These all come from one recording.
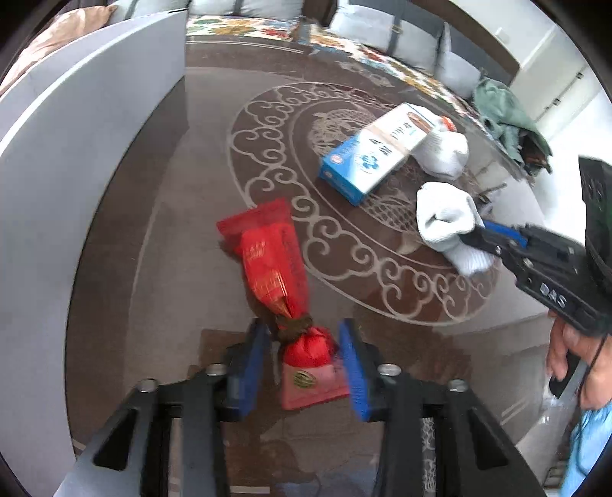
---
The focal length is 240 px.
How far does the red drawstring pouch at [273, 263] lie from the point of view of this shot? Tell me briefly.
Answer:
I'd estimate 0.115 meters.
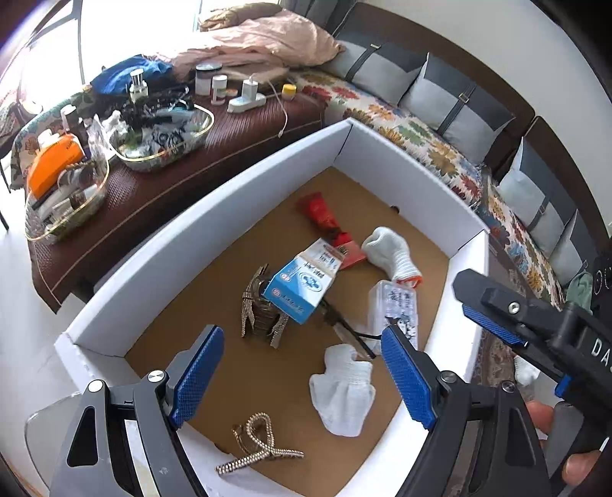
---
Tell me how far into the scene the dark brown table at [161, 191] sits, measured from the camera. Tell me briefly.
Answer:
Looks like 0.406 meters.
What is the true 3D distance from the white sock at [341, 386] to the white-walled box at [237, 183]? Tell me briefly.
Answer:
That's roughly 0.221 meters.
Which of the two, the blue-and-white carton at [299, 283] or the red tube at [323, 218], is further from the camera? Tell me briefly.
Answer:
The red tube is more distant.
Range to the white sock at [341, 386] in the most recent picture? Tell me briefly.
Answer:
Roughly 0.203 meters.
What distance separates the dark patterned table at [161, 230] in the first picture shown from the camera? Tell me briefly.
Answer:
0.136 meters, roughly.
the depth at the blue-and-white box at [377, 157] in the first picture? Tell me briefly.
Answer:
Close to 0.168 meters.
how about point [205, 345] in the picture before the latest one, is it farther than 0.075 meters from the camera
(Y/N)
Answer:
Y
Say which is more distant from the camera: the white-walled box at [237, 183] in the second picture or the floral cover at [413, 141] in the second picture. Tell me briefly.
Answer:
Farther: the floral cover
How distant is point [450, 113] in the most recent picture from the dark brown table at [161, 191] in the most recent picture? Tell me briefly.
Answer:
1.320 meters
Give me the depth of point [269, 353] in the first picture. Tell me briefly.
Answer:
0.129 meters, roughly.
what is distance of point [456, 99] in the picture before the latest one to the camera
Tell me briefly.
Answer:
It's roughly 0.755 meters from the lens.
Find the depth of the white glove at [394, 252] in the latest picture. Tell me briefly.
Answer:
Roughly 0.302 meters from the viewpoint.
